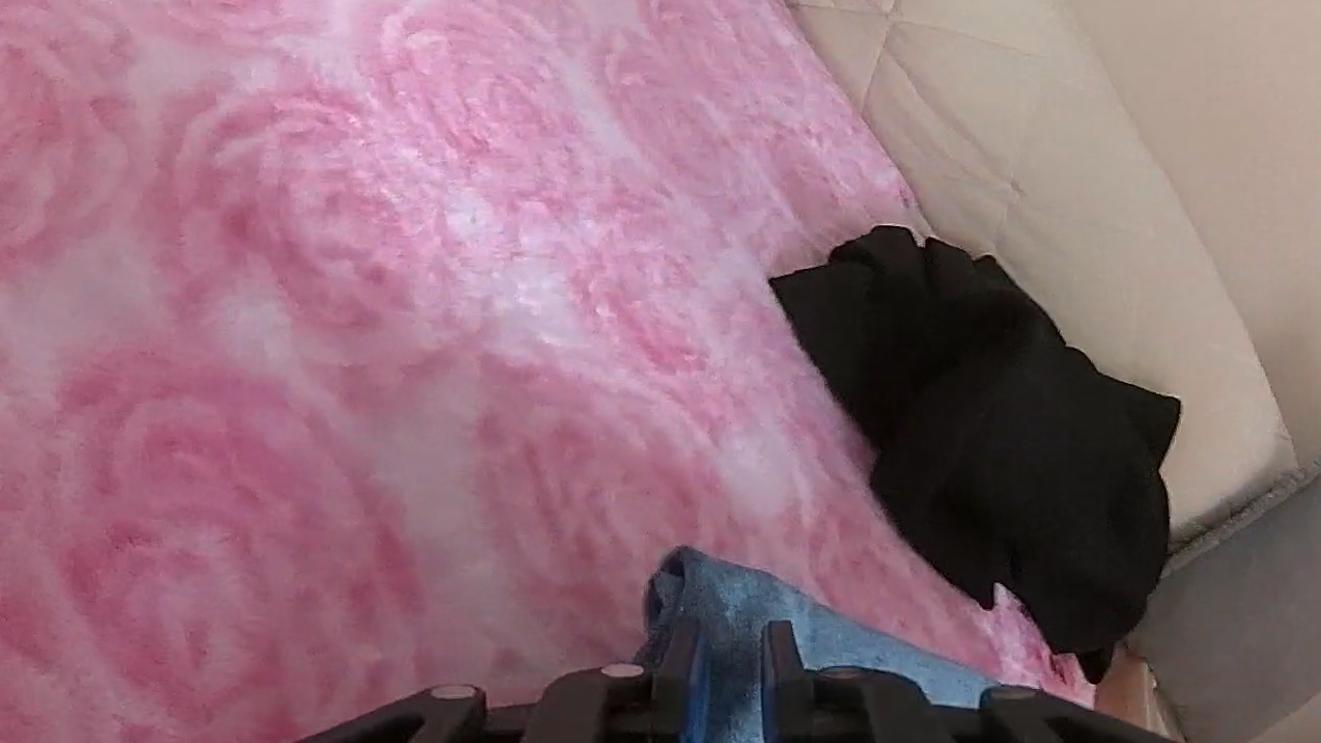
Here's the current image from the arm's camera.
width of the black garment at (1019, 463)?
Approximately 0.135 metres.
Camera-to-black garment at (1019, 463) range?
Estimated at 0.405 metres.
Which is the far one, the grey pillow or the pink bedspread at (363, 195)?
The grey pillow is deeper.
